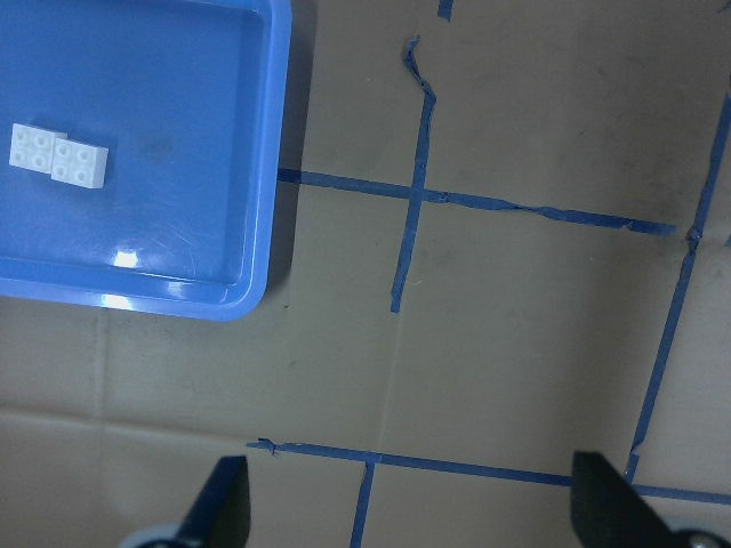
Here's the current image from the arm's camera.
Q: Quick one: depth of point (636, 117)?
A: approx. 16.8 in
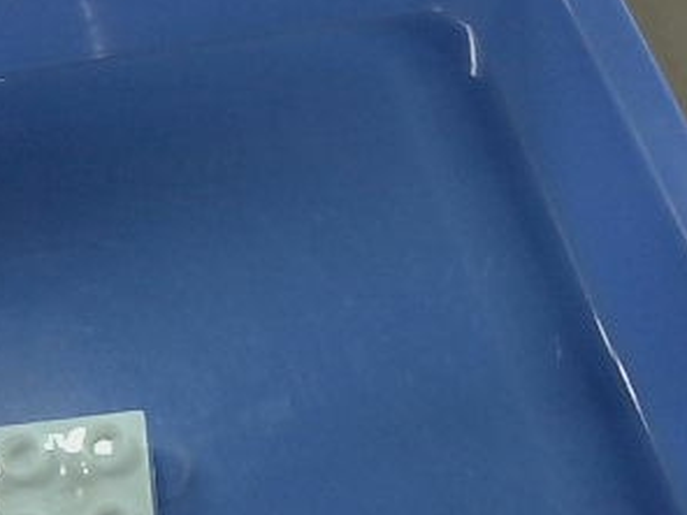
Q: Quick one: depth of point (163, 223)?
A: approx. 10.3 in
